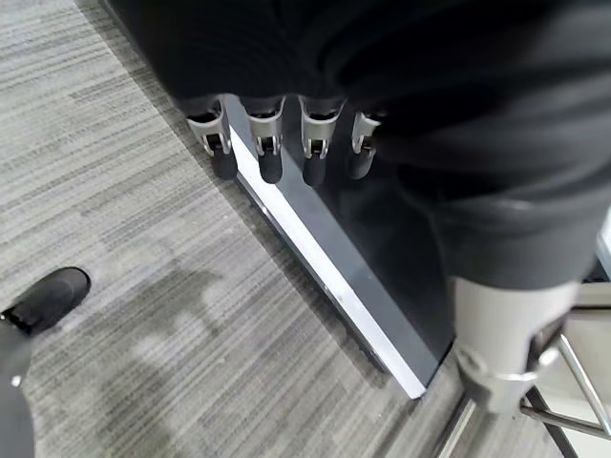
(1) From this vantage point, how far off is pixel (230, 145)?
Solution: Roughly 15.4 cm.
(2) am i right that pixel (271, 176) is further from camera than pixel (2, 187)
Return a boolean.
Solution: false
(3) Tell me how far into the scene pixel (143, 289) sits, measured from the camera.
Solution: Close to 54.4 cm.
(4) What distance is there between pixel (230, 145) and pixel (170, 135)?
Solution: I'd say 55.1 cm.
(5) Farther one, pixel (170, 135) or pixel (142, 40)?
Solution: Pixel (170, 135).
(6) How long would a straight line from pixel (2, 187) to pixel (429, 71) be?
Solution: Roughly 68.3 cm.
